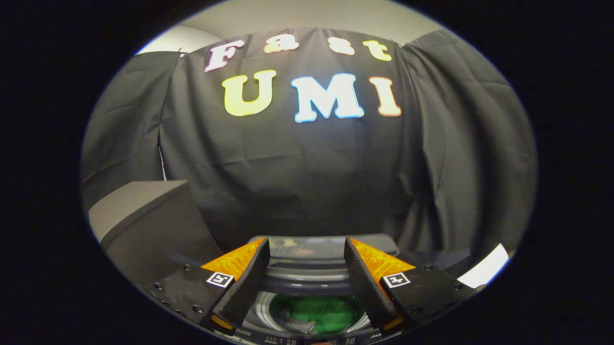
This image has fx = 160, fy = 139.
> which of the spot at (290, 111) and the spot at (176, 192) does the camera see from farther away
The spot at (290, 111).
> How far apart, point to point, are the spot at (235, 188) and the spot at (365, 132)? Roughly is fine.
Around 79 cm.
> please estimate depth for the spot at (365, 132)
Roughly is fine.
Around 75 cm.
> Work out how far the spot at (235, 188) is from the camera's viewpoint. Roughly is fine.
Around 81 cm.
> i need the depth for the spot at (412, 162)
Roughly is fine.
Around 80 cm.
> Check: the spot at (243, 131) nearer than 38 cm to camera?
No.
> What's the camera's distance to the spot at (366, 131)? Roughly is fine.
Around 75 cm.
